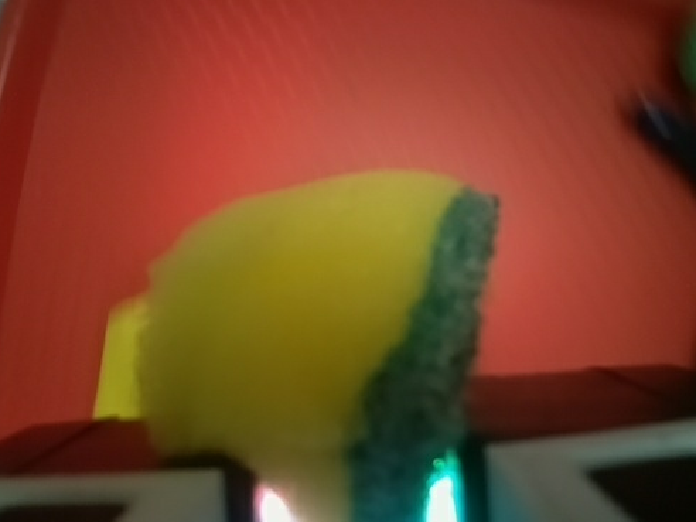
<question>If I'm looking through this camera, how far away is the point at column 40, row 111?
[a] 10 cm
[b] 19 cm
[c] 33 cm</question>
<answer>[b] 19 cm</answer>
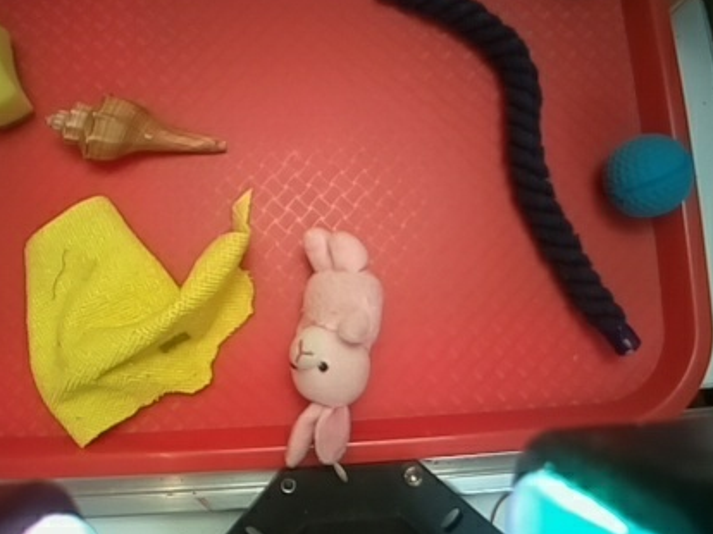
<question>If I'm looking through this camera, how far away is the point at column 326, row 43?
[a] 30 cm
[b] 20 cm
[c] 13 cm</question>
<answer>[a] 30 cm</answer>
